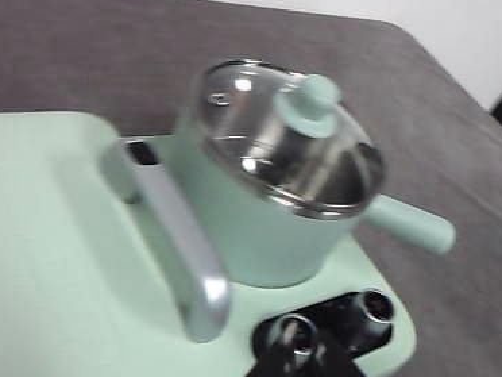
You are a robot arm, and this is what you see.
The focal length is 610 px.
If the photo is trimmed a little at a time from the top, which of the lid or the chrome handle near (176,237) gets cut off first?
the lid
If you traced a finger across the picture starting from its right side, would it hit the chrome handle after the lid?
yes
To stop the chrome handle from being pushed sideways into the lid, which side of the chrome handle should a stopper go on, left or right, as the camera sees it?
right
